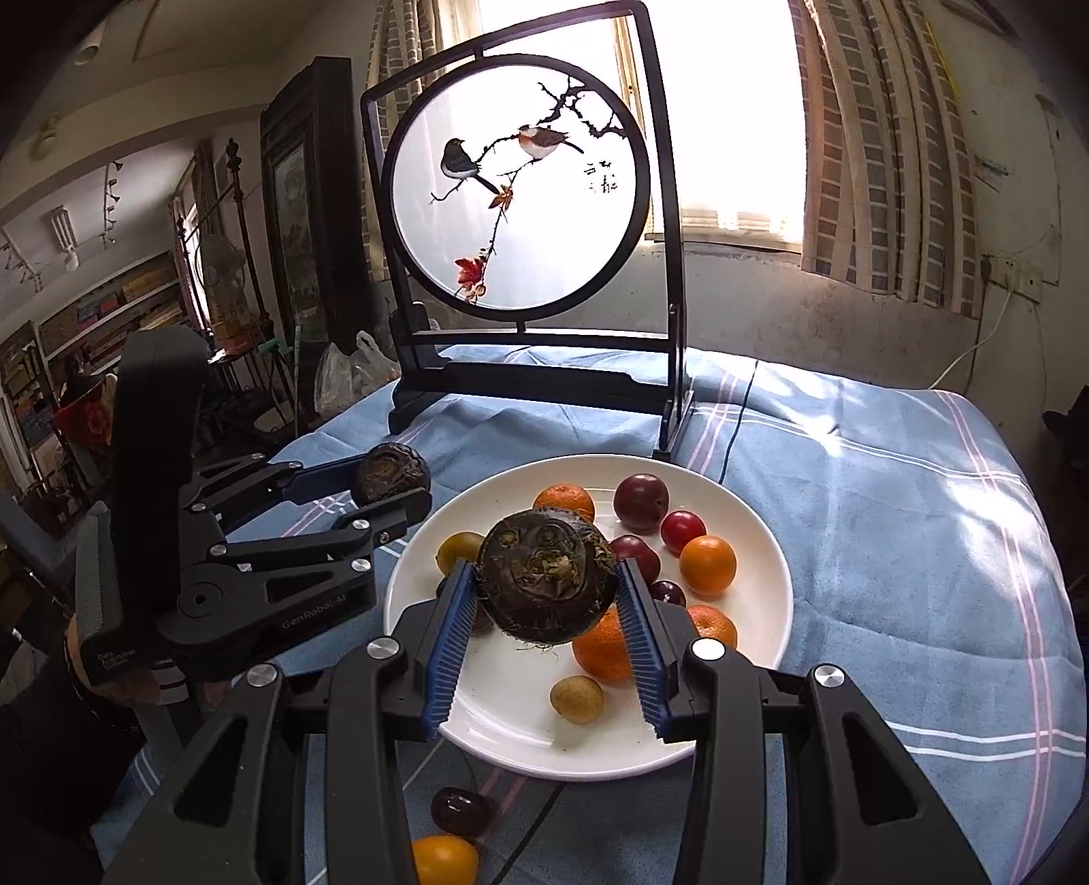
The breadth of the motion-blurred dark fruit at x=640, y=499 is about 4.0 centimeters.
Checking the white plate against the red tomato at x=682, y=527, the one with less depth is the white plate.
